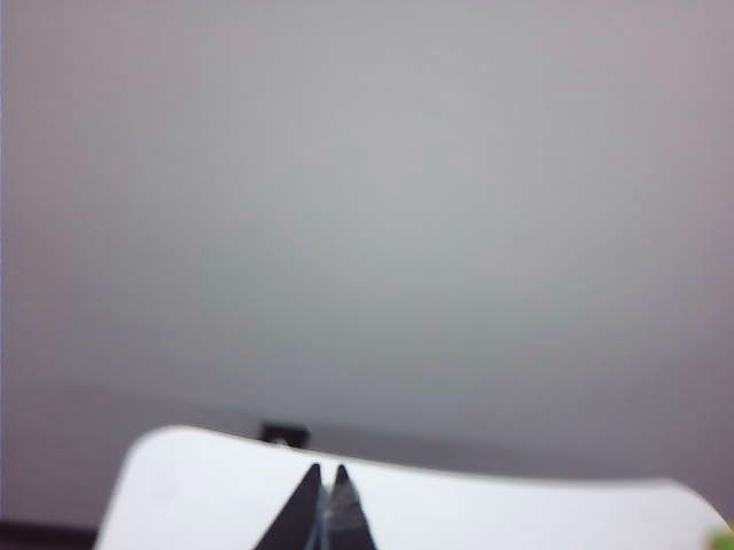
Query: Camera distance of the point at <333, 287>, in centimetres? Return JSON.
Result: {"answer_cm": 83.8}
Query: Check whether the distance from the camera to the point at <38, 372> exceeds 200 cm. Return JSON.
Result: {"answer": false}
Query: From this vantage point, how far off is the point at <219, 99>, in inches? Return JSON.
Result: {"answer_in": 27.2}
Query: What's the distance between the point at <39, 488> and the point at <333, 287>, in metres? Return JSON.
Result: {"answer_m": 0.689}
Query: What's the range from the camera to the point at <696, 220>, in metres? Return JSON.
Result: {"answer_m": 0.842}
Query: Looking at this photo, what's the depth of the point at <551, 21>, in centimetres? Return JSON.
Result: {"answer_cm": 68.5}
